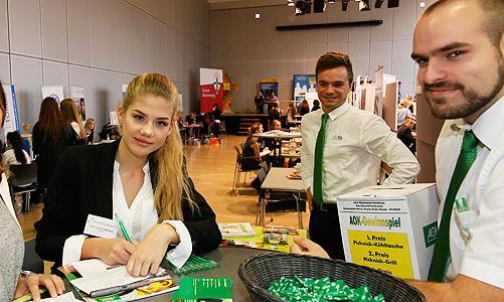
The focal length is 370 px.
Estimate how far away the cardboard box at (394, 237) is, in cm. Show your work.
Edge pixels: (339, 225), (437, 225)
Physical size ≈ 28.5 cm
Apparent size = 437 - 339 = 98 px
Depth = focal length · physical size / apparent size = 370 · 28.5 / 98 = 107.6 cm
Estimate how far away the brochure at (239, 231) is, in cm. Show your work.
Edge pixels: (219, 230), (253, 229)
Physical size ≈ 15.6 cm
Apparent size = √((253 - 219)² + (230 - 229)²) = 34 px
Depth = focal length · physical size / apparent size = 370 · 15.6 / 34 = 169.8 cm
